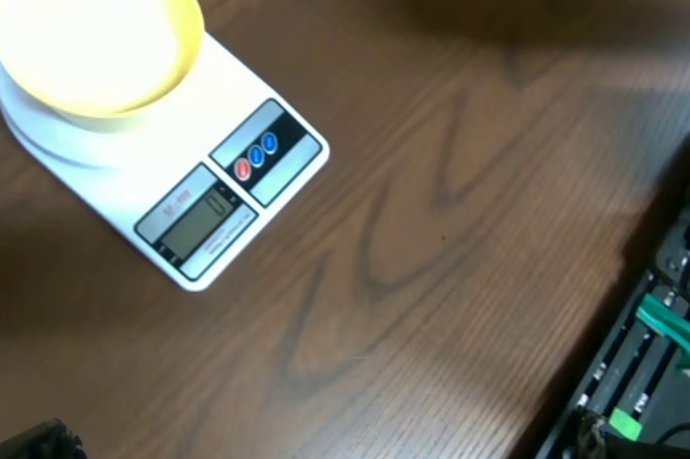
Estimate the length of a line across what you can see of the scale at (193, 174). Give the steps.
Actual size: about 15.1 cm
Edge pixels: (82, 198), (220, 45)
Size in the image = sqrt((220 - 82)^2 + (198 - 45)^2) = 206 px
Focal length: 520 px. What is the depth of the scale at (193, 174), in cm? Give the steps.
Distance = focal length * actual size / size in the image = 520 * 15.1 / 206 = 38.1 cm
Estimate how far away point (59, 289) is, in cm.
34.9
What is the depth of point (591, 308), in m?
0.419
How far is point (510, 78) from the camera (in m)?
0.454
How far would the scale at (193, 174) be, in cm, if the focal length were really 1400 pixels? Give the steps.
Distance = focal length * actual size / size in the image = 1400 * 15.1 / 206 = 102.6 cm
